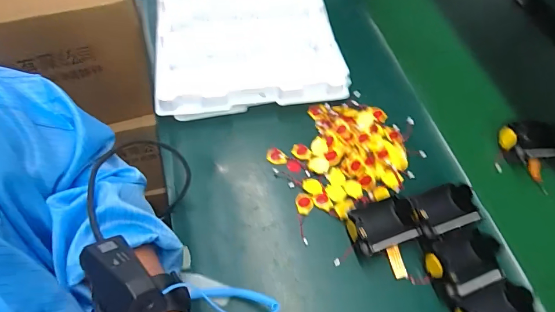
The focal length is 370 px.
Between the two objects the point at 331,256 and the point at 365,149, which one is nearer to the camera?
the point at 331,256

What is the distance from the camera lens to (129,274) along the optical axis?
0.800 ft

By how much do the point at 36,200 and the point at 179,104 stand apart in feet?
0.722

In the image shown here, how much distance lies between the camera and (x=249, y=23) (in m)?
0.564

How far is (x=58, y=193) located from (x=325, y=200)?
27.6cm

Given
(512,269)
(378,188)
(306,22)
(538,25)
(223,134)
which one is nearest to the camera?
(512,269)

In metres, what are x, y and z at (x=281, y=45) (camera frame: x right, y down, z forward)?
(0.006, -0.159, 0.535)

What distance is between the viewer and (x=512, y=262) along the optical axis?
379 millimetres

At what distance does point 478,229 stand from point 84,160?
0.408m

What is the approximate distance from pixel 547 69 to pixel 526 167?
28.4 centimetres

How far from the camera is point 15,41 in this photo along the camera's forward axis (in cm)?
54.6

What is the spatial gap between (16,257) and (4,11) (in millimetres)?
585

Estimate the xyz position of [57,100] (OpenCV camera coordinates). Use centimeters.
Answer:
(-20.5, -5.2, 34.8)

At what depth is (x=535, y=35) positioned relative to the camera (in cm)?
66.3

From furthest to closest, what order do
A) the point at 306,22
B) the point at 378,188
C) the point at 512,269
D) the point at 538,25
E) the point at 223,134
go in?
1. the point at 538,25
2. the point at 306,22
3. the point at 223,134
4. the point at 378,188
5. the point at 512,269

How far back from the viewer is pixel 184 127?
501mm

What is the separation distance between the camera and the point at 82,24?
0.542 meters

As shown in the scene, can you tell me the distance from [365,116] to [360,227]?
6.53 inches

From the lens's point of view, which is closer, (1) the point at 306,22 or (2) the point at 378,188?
(2) the point at 378,188

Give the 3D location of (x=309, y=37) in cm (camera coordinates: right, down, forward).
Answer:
(4.7, -17.1, 54.0)

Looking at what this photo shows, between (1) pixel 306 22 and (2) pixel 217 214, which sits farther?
(1) pixel 306 22

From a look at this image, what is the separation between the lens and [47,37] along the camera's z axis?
0.552m

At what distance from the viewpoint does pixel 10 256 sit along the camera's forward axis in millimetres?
231
